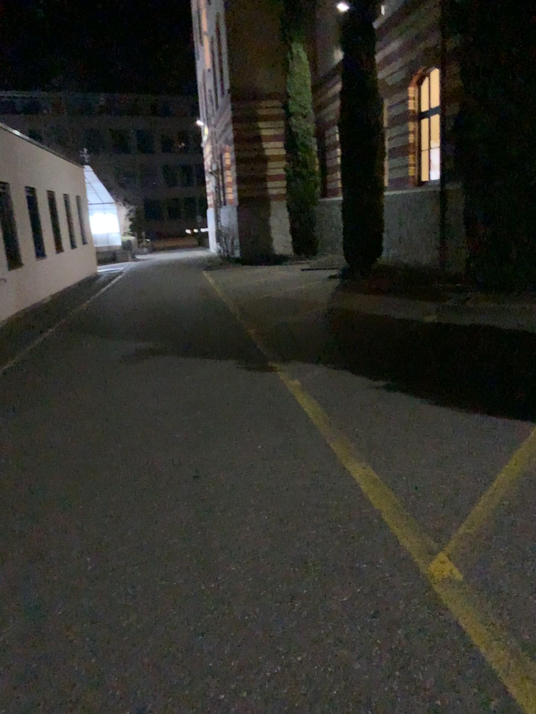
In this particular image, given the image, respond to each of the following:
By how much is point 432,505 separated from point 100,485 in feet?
6.45

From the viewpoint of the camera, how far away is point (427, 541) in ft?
9.02

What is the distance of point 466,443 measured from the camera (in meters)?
3.78

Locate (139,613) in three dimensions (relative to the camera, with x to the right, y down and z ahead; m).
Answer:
(-0.52, 1.07, 2.41)

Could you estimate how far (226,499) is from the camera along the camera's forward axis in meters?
3.32

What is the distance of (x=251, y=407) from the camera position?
192 inches

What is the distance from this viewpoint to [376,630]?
219cm

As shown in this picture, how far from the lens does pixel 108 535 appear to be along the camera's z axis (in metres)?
3.04

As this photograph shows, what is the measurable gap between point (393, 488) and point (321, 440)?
0.86 meters

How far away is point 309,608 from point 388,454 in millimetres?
1548

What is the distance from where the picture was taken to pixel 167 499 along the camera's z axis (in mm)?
3387

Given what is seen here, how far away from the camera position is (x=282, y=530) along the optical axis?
2.94 m

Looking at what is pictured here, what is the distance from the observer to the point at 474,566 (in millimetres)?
2500

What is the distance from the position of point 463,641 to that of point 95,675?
1.30 m

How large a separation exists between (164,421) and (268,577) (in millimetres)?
2336

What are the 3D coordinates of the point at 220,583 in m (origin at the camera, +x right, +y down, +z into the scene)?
(-0.20, 1.01, 2.56)

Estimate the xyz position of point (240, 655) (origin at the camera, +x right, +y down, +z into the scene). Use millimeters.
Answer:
(-96, 1097, 2125)
